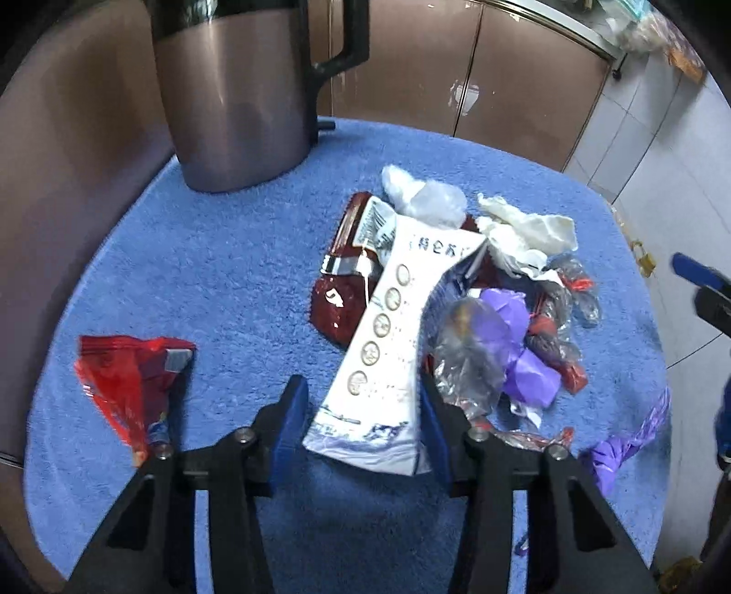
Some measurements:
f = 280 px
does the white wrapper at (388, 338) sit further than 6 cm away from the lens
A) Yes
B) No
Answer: A
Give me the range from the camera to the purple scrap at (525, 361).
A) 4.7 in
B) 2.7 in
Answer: A
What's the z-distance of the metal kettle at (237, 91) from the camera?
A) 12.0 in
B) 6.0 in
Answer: B
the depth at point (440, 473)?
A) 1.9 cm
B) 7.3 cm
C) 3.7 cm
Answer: B
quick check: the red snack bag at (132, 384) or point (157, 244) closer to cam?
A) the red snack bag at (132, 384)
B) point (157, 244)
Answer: A
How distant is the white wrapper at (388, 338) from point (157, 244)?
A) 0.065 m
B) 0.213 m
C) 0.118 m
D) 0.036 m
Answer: B
